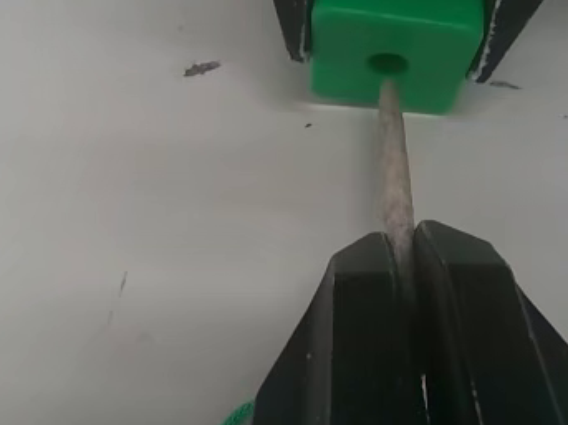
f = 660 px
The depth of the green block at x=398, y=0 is 10.2 cm.
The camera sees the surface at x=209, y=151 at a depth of 12.6 cm.
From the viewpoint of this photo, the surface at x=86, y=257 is 12.1 cm away.
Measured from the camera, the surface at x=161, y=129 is 12.9 cm away.
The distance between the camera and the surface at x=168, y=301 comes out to 11.7 cm.
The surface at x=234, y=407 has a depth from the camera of 10.9 cm.
